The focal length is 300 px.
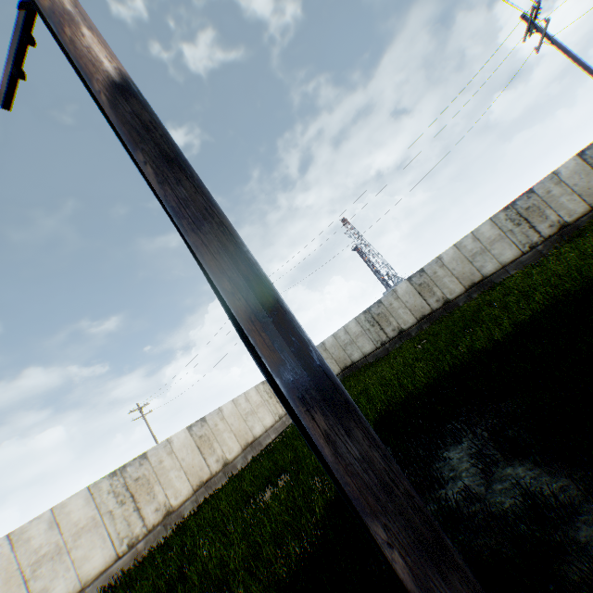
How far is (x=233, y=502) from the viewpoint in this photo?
9.91 meters

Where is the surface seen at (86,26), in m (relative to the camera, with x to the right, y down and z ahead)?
(-1.13, -1.46, 1.60)

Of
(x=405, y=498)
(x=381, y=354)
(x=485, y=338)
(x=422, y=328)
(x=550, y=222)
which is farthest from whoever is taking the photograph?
(x=381, y=354)

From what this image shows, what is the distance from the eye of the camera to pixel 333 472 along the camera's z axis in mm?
1131

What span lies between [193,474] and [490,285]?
20276 millimetres

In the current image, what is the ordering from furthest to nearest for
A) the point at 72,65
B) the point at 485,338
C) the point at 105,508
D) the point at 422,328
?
the point at 422,328
the point at 105,508
the point at 485,338
the point at 72,65

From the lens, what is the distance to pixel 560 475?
3350 mm

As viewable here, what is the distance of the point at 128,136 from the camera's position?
4.68 ft

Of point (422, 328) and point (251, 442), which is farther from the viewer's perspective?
point (422, 328)

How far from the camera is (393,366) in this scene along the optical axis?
1395 cm

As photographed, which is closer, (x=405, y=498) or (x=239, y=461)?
(x=405, y=498)

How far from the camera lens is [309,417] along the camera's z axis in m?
1.09

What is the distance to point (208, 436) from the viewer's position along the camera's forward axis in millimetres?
16766

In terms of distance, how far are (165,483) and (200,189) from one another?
16.6m

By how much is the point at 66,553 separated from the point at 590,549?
591 inches

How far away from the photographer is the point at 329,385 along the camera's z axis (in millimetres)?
1108

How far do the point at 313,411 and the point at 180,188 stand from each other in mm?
1095

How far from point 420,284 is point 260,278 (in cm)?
2137

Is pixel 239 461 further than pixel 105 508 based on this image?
Yes

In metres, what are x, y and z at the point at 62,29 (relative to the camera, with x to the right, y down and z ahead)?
(-1.26, -1.44, 1.60)

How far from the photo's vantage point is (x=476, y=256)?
744 inches

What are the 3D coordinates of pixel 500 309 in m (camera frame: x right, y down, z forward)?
(7.61, 0.47, 11.04)

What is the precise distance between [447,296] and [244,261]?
70.2 ft
